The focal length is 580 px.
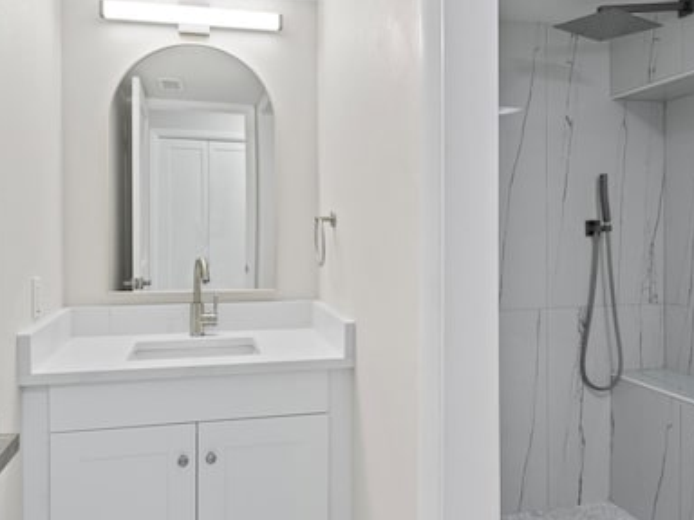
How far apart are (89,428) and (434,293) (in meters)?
1.20

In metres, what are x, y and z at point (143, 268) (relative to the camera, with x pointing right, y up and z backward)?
(-0.86, -0.03, -2.39)

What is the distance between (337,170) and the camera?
2176 mm

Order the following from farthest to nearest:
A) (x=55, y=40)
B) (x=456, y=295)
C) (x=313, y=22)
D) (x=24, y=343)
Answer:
(x=313, y=22) → (x=55, y=40) → (x=24, y=343) → (x=456, y=295)

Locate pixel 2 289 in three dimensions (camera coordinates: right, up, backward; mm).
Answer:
(-941, -80, -1530)

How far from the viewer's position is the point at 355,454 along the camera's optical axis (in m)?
1.97

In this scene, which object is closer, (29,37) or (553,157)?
(29,37)

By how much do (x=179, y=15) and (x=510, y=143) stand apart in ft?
5.18

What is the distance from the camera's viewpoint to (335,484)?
6.56 feet

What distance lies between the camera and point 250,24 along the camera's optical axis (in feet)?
7.80

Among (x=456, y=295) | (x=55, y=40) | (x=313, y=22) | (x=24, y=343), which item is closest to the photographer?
(x=456, y=295)

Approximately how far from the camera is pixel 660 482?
2.61m

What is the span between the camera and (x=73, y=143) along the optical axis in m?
2.25

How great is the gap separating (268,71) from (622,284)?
1.93m

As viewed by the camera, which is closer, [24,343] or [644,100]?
[24,343]

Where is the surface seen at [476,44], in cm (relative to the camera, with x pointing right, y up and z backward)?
(27, 46, -123)

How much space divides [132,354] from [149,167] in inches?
30.9

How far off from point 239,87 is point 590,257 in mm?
1810

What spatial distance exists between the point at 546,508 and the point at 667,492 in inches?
20.2

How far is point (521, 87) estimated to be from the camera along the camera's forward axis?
2.71 meters

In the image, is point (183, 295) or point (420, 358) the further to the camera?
point (183, 295)

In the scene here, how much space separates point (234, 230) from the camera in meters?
2.47

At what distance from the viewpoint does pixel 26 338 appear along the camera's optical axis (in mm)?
1687
